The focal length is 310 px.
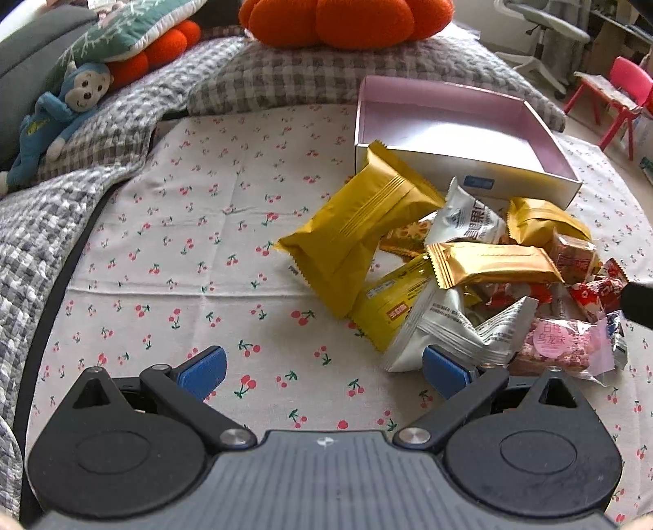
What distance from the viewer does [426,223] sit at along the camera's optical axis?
24.7 cm

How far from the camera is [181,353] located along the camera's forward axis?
22.1cm

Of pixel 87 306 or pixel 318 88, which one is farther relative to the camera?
pixel 318 88

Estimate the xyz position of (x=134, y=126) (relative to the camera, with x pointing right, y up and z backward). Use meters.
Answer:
(-0.287, 0.227, -0.352)

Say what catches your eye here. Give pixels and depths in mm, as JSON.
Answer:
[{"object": "cherry-print cloth", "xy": [184, 253], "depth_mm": 276}]

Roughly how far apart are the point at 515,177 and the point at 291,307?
0.818 feet

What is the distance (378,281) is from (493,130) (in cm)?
31.9

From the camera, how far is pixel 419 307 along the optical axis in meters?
0.191

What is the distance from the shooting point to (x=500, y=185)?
26.1 centimetres

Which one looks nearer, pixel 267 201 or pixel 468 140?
pixel 267 201

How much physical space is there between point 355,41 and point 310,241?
336mm

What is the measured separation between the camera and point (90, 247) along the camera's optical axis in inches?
11.38

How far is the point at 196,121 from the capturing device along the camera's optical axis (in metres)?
0.407

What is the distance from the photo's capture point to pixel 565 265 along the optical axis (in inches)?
7.65

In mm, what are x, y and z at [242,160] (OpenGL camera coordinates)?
(-102, 146, -349)

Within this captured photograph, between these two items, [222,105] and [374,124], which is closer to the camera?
[374,124]

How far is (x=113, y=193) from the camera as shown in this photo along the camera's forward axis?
0.330 m

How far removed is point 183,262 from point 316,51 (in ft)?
1.227
